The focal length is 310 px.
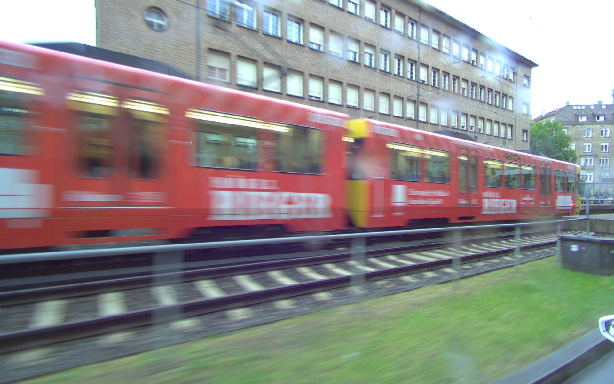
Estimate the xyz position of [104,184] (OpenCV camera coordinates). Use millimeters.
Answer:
(-3430, -163, 5280)

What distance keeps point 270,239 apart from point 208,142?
264 cm

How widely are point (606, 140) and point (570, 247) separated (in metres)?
94.6

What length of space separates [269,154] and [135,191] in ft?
9.28

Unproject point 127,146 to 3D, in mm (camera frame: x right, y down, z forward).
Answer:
(-3868, -980, 6696)

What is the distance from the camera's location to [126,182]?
18.0 ft

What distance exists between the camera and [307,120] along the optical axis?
764cm

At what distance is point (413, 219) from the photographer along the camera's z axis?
33.0 ft

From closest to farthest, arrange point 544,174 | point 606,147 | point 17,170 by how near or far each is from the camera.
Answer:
point 17,170, point 544,174, point 606,147

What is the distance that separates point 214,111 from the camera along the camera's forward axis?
632 cm

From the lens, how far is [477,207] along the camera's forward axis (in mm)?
12315

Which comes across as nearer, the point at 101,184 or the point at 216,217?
the point at 101,184

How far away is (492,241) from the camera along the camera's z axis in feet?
35.2

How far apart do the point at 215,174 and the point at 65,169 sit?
240 centimetres

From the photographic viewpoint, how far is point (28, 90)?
6263 millimetres

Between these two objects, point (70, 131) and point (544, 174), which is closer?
point (70, 131)

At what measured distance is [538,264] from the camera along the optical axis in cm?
676

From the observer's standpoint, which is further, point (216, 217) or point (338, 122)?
point (338, 122)

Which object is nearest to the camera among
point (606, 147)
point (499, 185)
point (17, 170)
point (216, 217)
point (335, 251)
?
point (17, 170)

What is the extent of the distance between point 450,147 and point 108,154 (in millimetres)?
10284

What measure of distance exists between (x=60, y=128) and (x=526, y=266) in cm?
903

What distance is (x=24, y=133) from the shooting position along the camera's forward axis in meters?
4.63

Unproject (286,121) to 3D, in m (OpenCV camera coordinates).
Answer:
(-0.52, -1.63, 7.31)
